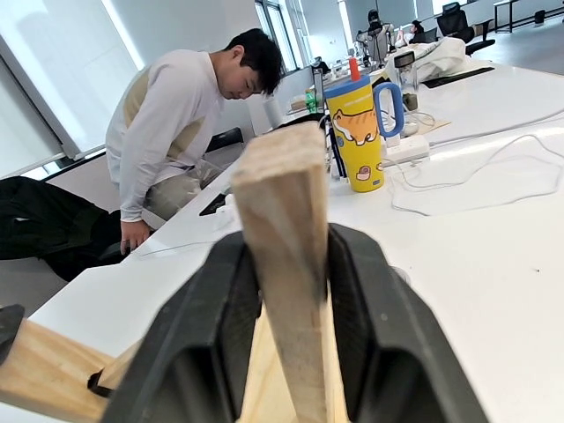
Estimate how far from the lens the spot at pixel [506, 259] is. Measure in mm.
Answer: The depth is 277 millimetres.
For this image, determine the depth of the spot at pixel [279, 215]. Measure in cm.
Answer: 7.1 centimetres.
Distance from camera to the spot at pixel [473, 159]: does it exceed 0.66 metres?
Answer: No.
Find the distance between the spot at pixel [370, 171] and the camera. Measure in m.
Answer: Maybe 0.475 metres.
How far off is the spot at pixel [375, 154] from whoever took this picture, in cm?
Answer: The camera is 46.5 centimetres from the spot at pixel [375, 154].
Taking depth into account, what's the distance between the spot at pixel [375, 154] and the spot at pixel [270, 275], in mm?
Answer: Best guess: 438 millimetres.
